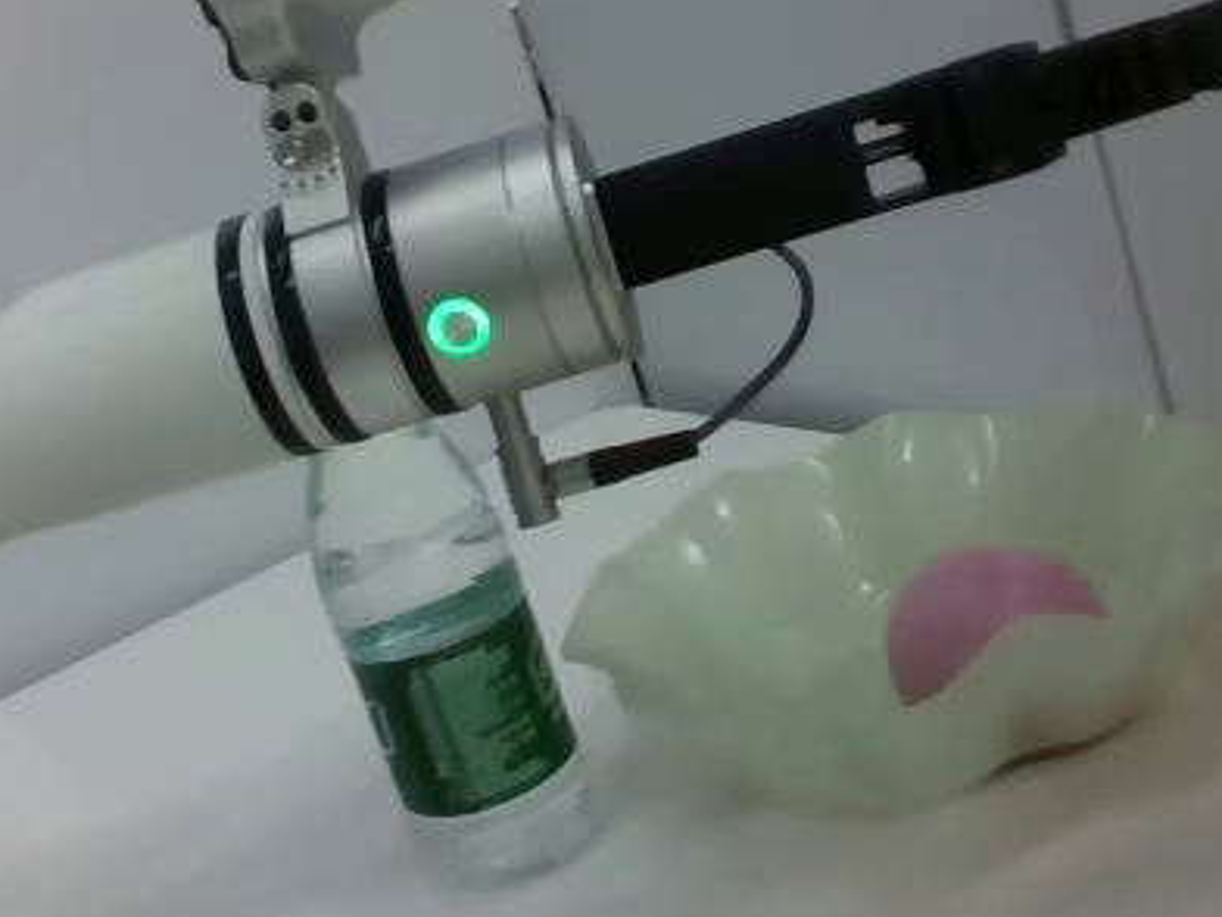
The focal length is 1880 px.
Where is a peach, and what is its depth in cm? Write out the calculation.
Location: (989, 616)
Opposite edges: (888, 650), (1065, 565)
Span in pixels = √((1065 − 888)² + (650 − 565)²) = 196 px
True span ≈ 5.7 cm
Depth = focal length × true span / span in pixels = 1880 × 5.7 / 196 = 54.7 cm
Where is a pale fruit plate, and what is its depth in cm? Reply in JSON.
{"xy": [740, 616], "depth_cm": 65.5}
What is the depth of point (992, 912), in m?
0.485
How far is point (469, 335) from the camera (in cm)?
40.8
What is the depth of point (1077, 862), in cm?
49.4
